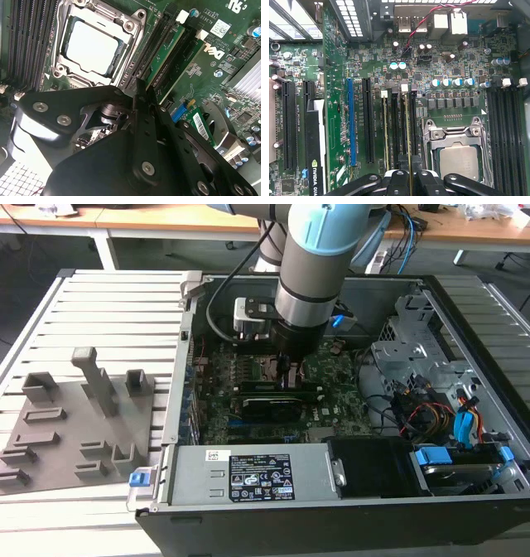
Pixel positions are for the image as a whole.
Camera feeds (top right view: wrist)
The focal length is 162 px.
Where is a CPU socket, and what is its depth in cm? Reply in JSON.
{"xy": [458, 159], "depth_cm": 17.7}
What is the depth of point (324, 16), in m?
0.109
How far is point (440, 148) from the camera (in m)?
0.178
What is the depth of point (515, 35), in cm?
20.0
